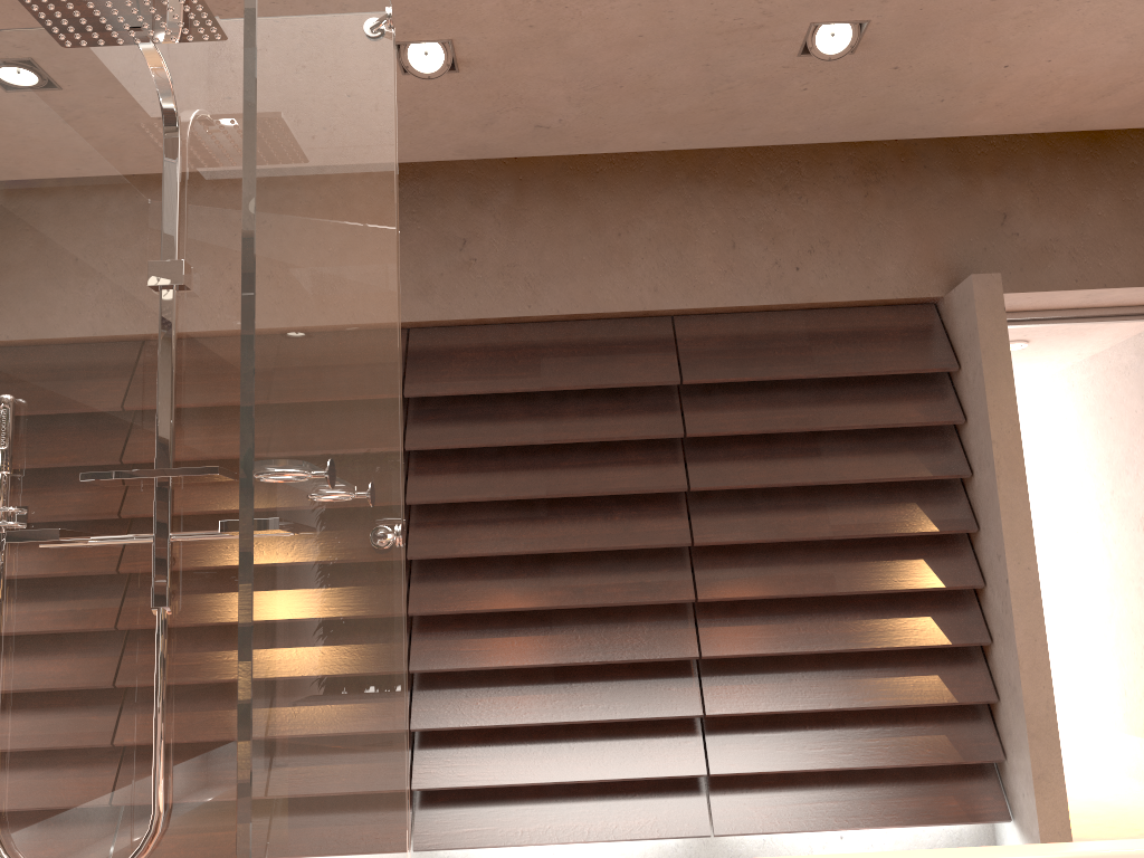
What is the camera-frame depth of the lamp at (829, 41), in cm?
280.0
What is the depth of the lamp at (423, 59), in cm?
279.6
